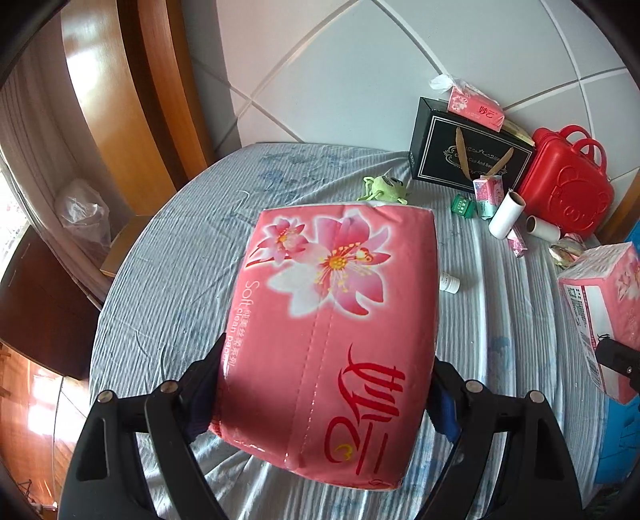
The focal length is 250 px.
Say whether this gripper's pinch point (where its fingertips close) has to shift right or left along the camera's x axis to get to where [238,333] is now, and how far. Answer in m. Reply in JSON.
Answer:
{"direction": "left", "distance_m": 0.030}

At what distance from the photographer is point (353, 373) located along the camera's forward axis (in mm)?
72

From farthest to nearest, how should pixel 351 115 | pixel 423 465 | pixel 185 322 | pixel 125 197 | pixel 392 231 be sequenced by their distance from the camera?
pixel 125 197
pixel 351 115
pixel 185 322
pixel 423 465
pixel 392 231

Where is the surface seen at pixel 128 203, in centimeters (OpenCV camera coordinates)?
(-73.7, -26.1, 71.0)

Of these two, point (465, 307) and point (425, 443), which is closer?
point (425, 443)

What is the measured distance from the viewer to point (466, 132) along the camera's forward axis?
378 millimetres

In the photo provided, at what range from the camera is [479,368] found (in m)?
0.282

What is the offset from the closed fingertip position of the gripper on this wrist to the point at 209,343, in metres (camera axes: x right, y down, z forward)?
(-0.158, 0.069, 0.187)

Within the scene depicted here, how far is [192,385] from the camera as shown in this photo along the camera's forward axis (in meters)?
0.071

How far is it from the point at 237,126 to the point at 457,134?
584 mm

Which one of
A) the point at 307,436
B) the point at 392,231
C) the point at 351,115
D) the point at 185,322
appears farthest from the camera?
the point at 351,115

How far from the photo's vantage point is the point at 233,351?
84 millimetres

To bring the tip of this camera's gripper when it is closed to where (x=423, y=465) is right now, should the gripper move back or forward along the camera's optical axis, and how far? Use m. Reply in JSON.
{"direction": "forward", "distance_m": 0.085}

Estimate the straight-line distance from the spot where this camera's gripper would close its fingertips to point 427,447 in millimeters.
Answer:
255

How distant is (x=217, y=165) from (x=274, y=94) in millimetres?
243

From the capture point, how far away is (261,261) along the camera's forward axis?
0.103 metres

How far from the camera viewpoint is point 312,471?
0.196 ft

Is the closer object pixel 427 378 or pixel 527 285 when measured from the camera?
pixel 427 378

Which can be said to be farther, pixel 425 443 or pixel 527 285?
pixel 527 285

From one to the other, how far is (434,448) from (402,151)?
0.658 m

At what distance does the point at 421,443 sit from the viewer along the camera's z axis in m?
0.235

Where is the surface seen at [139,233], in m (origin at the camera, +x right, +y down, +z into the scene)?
(-0.652, -0.134, 0.708)

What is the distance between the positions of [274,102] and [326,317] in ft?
2.145

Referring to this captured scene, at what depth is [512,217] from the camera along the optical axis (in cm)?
36.5

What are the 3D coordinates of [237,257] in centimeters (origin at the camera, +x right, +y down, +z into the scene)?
(-13.8, -2.2, 39.9)

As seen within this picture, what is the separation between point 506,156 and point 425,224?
0.523 meters

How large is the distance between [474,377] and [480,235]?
0.289 meters
